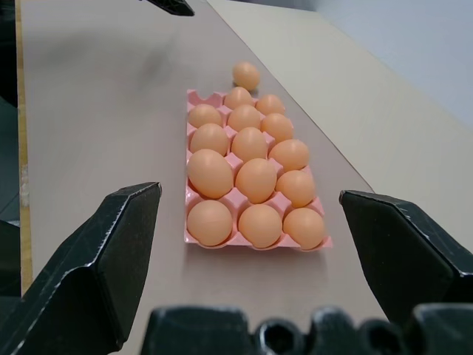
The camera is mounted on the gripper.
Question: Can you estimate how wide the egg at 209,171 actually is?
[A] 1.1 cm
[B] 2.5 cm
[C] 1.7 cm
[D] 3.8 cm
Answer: [D] 3.8 cm

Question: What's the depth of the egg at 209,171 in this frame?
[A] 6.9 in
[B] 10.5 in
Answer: [B] 10.5 in

